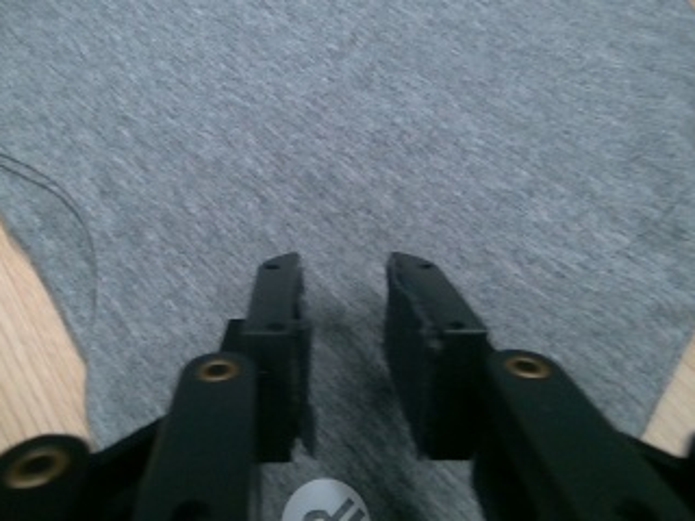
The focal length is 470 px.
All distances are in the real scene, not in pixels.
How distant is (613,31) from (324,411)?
182 mm

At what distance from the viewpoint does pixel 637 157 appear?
0.549 ft

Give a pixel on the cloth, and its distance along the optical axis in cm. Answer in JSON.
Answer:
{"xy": [335, 131], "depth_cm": 16.5}

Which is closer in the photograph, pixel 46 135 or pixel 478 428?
pixel 478 428

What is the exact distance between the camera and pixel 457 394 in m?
0.077

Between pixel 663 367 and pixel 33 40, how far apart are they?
0.244 meters

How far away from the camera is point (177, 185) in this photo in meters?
0.153

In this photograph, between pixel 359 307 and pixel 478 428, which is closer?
pixel 478 428

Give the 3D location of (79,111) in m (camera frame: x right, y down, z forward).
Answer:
(-0.097, -0.054, 0.162)

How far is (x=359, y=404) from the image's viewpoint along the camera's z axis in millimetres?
115

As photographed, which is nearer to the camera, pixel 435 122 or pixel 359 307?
pixel 359 307

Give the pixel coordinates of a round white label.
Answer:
[324, 506]

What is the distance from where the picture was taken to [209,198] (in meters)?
0.152

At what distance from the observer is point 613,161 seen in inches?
6.57

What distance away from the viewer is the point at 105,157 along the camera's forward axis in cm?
15.5

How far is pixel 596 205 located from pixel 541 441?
124mm

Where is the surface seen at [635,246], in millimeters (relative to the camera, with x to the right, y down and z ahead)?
(88, -4, 153)

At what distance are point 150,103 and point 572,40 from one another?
0.162 m

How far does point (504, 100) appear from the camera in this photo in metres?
0.175
